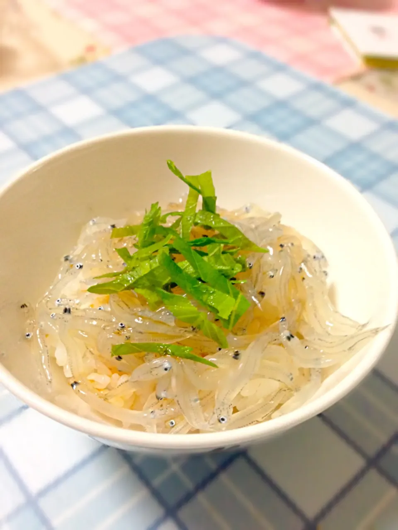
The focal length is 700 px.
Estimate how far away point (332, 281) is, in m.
0.215
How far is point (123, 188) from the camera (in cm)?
23.5
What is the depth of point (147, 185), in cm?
23.8
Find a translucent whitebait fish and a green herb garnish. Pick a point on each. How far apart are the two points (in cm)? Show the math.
Translucent whitebait fish: at (189, 387), depth ≈ 18.2 cm
Green herb garnish: at (187, 271), depth ≈ 19.1 cm
Difference in the image plane ≈ 3.0 cm
Depth difference = 19.1 - 18.2 = 0.9 cm
Distance = √(difference in the image plane² + depth difference²) = √(3.0² + 0.9²) = 3.1 cm
